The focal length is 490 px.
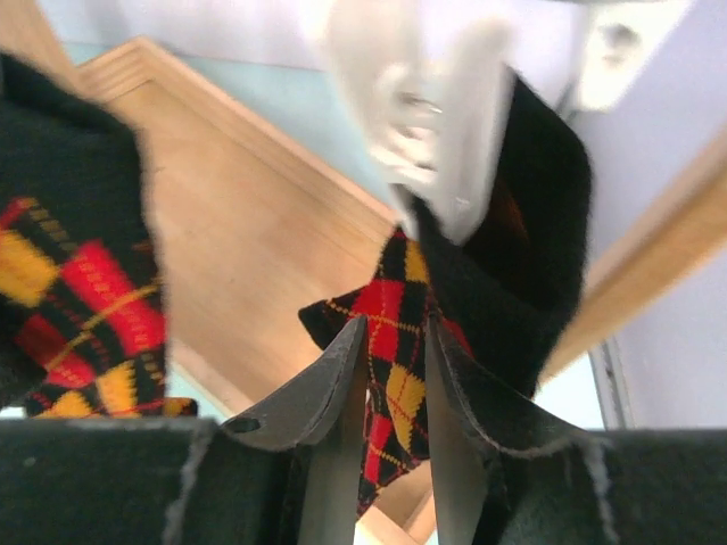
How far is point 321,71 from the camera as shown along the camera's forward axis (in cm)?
66.0

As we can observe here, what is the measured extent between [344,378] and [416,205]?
0.156ft

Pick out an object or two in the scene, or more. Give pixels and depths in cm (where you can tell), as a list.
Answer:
- white clip (444,138): 10.6 cm
- argyle fabric (399,376)

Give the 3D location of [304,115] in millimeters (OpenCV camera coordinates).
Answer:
(-72, -195, 616)

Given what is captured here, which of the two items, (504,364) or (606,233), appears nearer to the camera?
(504,364)

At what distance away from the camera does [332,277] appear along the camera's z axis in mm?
498

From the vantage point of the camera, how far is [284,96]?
0.630 m

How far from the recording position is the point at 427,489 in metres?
0.380

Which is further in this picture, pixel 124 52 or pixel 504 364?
pixel 124 52

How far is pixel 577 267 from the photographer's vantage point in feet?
0.400

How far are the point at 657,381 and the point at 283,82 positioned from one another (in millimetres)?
560

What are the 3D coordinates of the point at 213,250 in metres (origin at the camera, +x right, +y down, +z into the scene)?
(-0.149, -0.022, 0.502)

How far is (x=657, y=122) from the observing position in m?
0.493

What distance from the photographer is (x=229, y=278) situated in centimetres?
48.8

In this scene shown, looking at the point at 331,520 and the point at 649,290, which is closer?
the point at 331,520

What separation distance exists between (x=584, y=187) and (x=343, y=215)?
41.7 cm

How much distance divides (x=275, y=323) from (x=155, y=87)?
35.1 cm

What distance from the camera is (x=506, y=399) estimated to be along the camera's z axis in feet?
0.274
